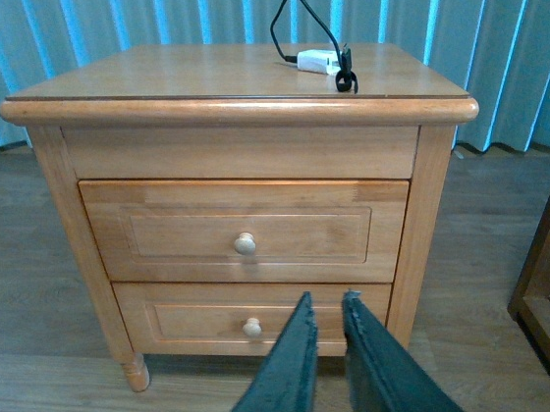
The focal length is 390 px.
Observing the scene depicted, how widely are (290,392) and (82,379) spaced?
0.76m

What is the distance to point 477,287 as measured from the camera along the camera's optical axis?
860mm

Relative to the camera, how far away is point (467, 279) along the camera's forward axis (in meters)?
0.89

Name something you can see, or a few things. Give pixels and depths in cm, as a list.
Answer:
- round knob (245, 243): 45.2 cm

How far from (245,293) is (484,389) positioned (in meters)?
0.46

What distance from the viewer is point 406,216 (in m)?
0.45

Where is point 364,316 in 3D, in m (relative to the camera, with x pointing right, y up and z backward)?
(0.020, -0.024, -0.085)

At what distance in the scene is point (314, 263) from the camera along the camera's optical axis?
1.597 ft

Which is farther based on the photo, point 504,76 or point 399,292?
point 504,76

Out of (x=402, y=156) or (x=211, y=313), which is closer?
(x=402, y=156)

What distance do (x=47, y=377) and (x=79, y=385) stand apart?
0.214 feet

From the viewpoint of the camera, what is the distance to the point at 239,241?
1.484 feet

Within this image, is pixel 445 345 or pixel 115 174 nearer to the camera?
pixel 115 174

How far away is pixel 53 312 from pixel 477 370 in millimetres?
845

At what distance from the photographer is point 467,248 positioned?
0.99 m

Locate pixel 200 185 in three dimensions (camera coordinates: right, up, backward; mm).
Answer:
(-82, 22, -437)

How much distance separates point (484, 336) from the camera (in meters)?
0.74

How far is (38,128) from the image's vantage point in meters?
0.41
